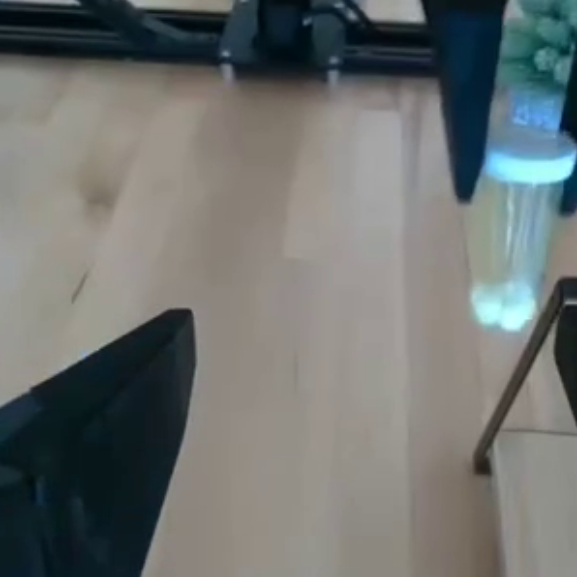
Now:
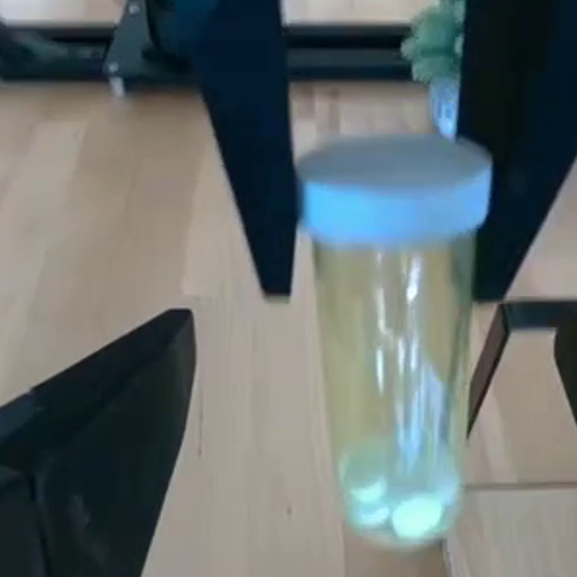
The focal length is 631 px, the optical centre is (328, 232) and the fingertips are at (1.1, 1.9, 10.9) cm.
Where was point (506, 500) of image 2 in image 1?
[546, 442]
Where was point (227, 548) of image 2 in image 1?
[318, 458]
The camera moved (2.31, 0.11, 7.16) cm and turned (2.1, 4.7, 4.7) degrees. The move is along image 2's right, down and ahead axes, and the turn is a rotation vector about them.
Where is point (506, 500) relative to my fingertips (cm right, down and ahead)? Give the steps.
Same point in image 1: (546, 442)
Lens distortion: small
With the camera's turn undone = (546, 442) rotated by (-2.1, -4.7, -4.7) degrees = (509, 446)
Shift in y = 446 − 500 = -54 px
Pixels from centre = 446 − 232 = 214 px
Depth = (focal length × move down − pixels from centre × move ahead) / shift = (631 × 0.11 − 214 × 7.16) / (-54) = (69.41 − 1532.24) / (-54) = -1462.83 / (-54) = 27.1 cm
Right of the camera ≈ 7.7 cm
Down from the camera ≈ 11.6 cm
From the fingertips = (right, down, depth) − fingertips = (7.7, 11.6, 27.1) − (1.1, 1.9, 10.9) = (6.6, 9.7, 16.2) cm
Between the fingers? no
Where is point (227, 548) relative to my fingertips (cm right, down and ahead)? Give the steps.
Same point in image 1: (318, 458)
Lens distortion: small
With the camera's turn undone = (318, 458) rotated by (-2.1, -4.7, -4.7) degrees = (285, 487)
Shift in y = 487 − 548 = -61 px
Pixels from centre = 487 − 232 = 255 px
Depth = (focal length × move down − pixels from centre × move ahead) / shift = (631 × 0.11 − 255 × 7.16) / (-61) = (69.41 − 1825.8) / (-61) = -1756.39 / (-61) = 28.8 cm
Right of the camera = (x − centre x) × depth / focal length = (227 − 328) × 28.8 / 631 = -4.6 cm
Down from the camera = (y − centre y) × depth / focal length = (548 − 232) × 28.8 / 631 = 14.4 cm
From the fingertips = (right, down, depth) − fingertips = (-4.6, 14.4, 28.8) − (1.1, 1.9, 10.9) = (-5.7, 12.5, 17.9) cm
Between the fingers? no
